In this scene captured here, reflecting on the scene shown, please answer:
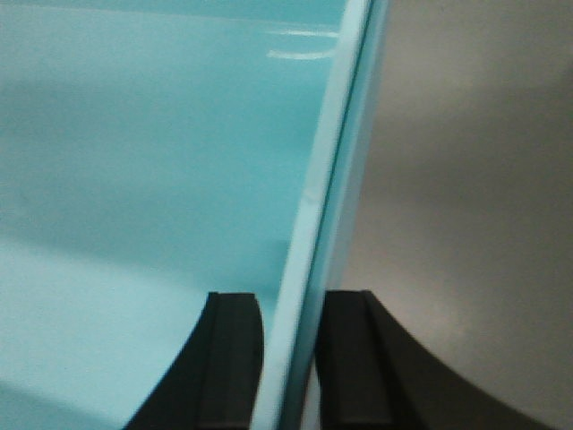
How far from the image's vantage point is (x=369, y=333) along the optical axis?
93mm

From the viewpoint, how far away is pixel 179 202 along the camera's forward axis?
0.21m

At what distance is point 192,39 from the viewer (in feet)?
0.72

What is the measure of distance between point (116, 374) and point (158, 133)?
11.9 centimetres

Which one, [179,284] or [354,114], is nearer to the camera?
[354,114]

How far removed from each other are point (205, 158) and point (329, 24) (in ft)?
0.29

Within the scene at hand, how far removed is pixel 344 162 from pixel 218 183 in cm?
10.3

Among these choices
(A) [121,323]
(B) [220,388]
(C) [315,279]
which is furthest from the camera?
(A) [121,323]

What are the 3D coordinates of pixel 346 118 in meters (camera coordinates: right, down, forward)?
(0.017, -0.023, 0.125)

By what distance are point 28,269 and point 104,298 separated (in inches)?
1.92

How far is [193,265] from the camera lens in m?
0.21

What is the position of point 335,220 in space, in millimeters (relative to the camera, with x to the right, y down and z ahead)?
(13, 6, 122)

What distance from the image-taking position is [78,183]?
0.22m

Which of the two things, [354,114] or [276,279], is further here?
[276,279]

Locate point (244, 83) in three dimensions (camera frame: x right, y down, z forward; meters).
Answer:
(-0.020, -0.057, 0.215)

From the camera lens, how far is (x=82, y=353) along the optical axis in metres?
0.21

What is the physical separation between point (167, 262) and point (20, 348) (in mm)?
89

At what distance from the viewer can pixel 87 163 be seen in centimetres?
22.2

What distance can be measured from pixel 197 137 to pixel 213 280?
0.228 feet

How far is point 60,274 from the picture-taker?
0.711 feet

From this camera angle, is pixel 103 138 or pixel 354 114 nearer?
pixel 354 114

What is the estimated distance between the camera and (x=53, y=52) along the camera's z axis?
0.24 metres

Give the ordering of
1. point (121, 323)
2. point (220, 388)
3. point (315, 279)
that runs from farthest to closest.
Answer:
point (121, 323), point (315, 279), point (220, 388)
